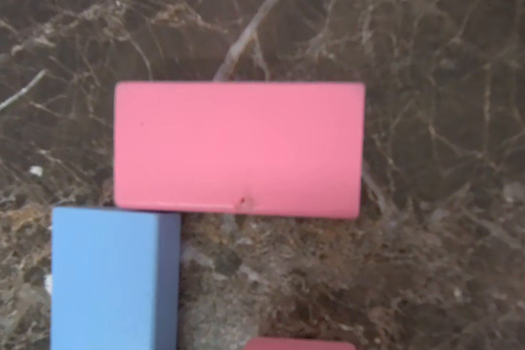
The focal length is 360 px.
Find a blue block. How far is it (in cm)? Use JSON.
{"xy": [109, 334], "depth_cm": 9.2}
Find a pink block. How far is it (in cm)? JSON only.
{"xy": [239, 150], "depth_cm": 8.5}
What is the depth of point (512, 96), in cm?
9.2
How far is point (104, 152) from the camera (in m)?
0.10
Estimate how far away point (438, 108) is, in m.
0.09
